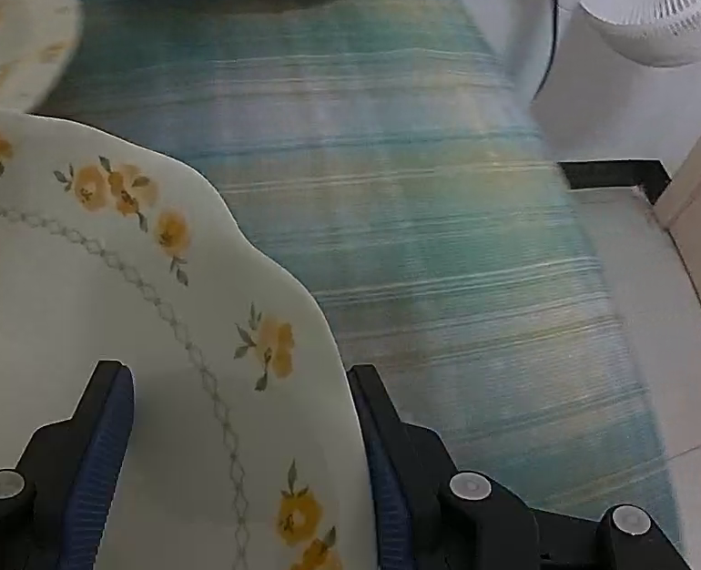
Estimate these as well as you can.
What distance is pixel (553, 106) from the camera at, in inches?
It's about 39 in away.
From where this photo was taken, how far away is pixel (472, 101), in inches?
Pixel (472, 101) sits about 10 in away.
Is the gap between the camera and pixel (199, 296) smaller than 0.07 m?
Nope.
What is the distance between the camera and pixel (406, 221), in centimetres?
I'd say 22 cm.
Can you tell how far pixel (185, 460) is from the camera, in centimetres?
It's roughly 11 cm from the lens.
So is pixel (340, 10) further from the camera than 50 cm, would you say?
Nope.
